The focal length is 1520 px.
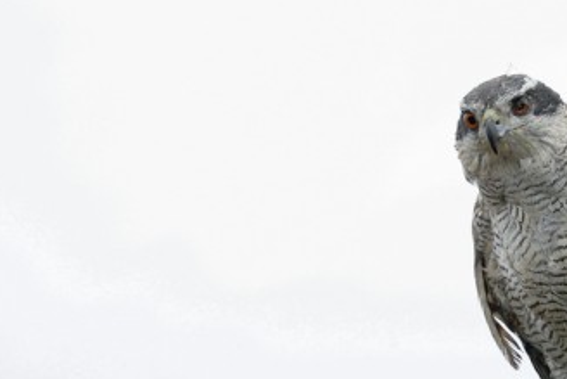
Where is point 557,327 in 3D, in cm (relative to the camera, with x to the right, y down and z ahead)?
(69, 35, 378)

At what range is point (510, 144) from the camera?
12.1 feet

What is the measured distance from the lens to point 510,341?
410 cm

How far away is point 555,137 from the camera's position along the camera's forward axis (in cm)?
373

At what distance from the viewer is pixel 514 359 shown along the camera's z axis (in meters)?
4.13

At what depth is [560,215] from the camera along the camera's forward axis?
12.1 feet

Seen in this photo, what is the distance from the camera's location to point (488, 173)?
3760mm

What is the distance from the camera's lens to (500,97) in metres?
3.69

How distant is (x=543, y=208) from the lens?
3710mm

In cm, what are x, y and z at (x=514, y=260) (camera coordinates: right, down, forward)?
(58, 18, 379)

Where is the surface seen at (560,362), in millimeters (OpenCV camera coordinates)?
(717, 447, 3876)

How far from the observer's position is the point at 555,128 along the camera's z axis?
148 inches
